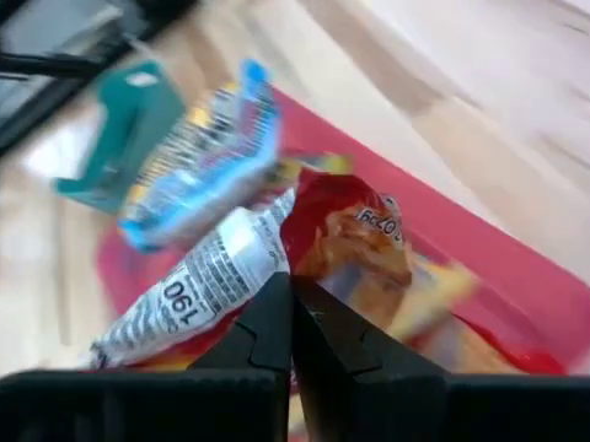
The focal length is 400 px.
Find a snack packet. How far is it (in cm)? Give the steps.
Position in the image: (223, 151)
Edges: (129, 241), (274, 104)
Apparent span = √((274 - 129)² + (241 - 104)²) = 199 px
Real span ≈ 10.6 cm
Distance from the camera = focal length × real span / apparent span = 400 × 10.6 / 199 = 21.3 cm
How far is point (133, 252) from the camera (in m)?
0.319
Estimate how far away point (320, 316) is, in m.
0.078
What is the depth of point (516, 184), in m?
0.244
